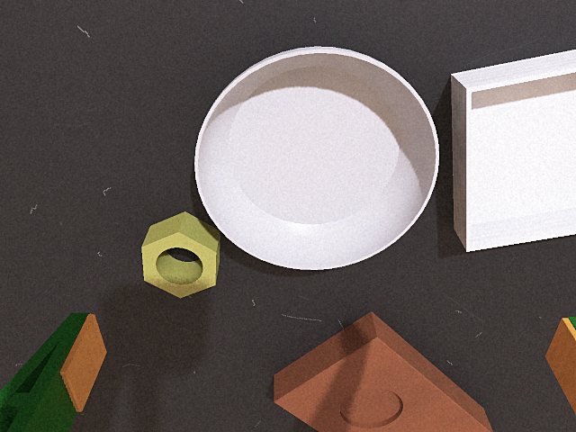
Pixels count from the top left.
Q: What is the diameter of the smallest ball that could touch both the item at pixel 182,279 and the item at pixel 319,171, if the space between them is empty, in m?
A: 0.015 m
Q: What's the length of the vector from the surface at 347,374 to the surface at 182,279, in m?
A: 0.100 m
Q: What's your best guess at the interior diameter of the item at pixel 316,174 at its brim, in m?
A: 0.089 m
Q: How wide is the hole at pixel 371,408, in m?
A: 0.035 m
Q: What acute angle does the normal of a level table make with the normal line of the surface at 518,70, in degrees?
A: 90 deg
